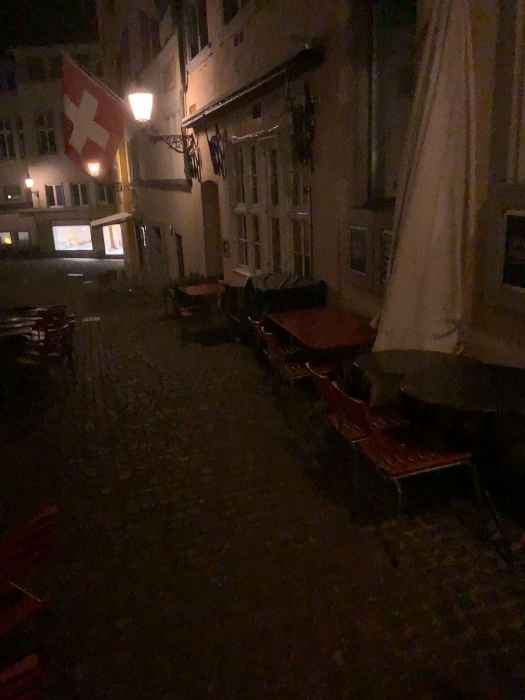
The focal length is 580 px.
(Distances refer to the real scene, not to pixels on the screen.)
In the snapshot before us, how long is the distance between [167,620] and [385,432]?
4.71 ft

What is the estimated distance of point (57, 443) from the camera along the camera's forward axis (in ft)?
15.0

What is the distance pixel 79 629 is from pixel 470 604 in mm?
1571

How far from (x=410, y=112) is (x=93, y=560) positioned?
3180 millimetres

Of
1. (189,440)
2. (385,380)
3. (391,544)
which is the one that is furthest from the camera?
(189,440)

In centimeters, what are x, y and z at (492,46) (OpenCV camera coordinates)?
(127, -162, 319)

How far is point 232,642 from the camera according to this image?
86.8 inches

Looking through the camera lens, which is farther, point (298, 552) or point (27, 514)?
point (27, 514)

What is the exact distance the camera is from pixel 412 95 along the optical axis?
11.9 feet

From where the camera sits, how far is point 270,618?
91.3 inches

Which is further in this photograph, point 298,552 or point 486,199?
point 486,199

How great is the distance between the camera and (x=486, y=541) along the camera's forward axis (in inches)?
107

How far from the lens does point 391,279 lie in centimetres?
365

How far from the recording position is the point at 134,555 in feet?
9.57

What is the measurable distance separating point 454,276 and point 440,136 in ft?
2.80

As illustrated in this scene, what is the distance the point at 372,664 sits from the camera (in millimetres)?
2037

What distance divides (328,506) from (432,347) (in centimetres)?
127

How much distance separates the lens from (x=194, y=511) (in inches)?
131

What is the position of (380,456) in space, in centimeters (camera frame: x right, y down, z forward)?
(56, 54, 275)

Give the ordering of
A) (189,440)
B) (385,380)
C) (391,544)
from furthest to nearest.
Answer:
1. (189,440)
2. (385,380)
3. (391,544)

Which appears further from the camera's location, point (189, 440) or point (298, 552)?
point (189, 440)

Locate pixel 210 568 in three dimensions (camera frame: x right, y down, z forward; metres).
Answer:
(-0.24, 1.06, 2.72)

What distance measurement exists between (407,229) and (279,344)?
1418 millimetres
